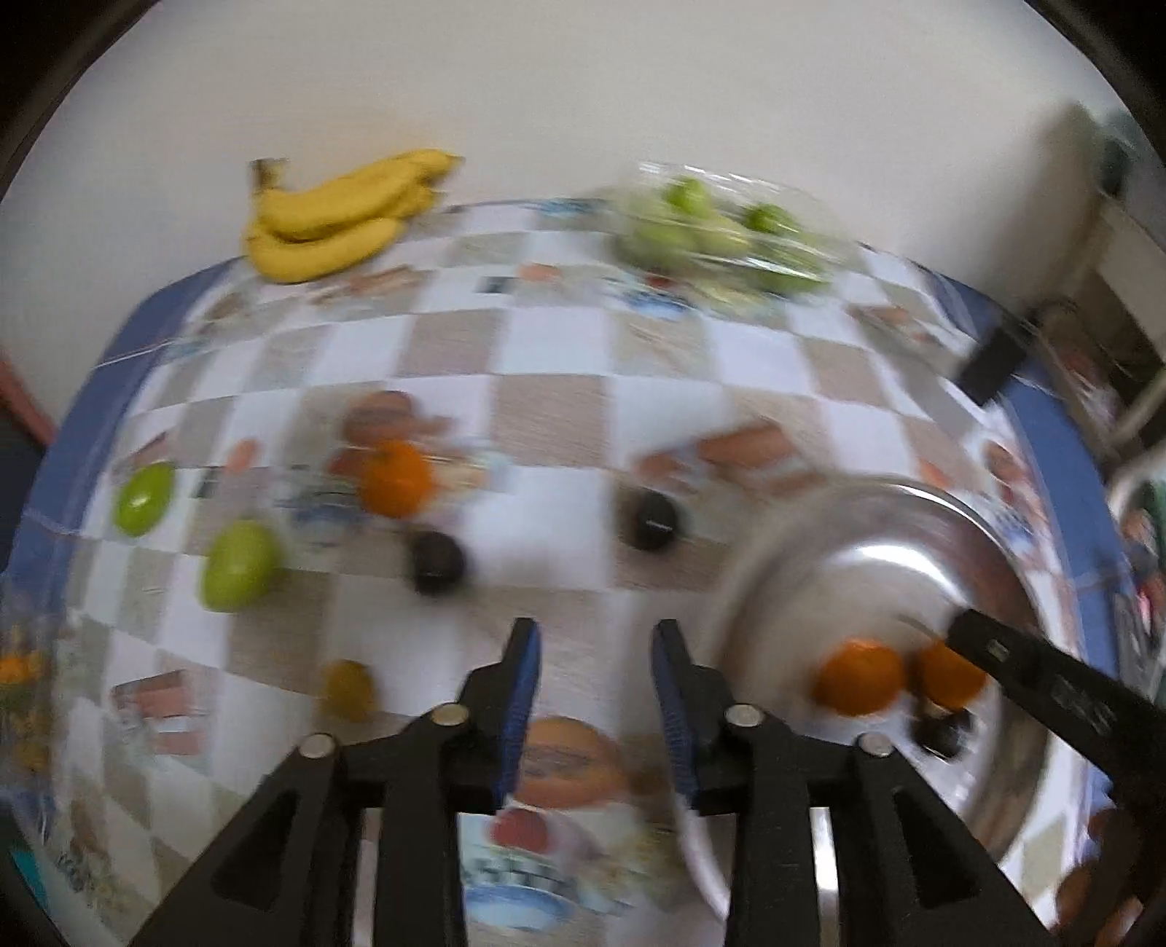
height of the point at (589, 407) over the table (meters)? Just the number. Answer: 0.000
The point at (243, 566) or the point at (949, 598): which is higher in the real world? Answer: point at (243, 566)
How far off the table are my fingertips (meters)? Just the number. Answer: 0.058
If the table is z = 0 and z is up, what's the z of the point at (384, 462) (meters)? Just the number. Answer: 0.032
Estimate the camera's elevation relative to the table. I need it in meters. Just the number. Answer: 0.190
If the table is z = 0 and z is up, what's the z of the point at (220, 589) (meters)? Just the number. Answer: 0.029
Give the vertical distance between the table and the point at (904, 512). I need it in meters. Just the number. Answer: 0.023
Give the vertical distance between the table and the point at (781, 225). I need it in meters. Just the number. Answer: 0.029
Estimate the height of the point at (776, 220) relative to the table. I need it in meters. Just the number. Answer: 0.031
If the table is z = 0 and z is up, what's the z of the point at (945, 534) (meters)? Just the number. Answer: 0.020
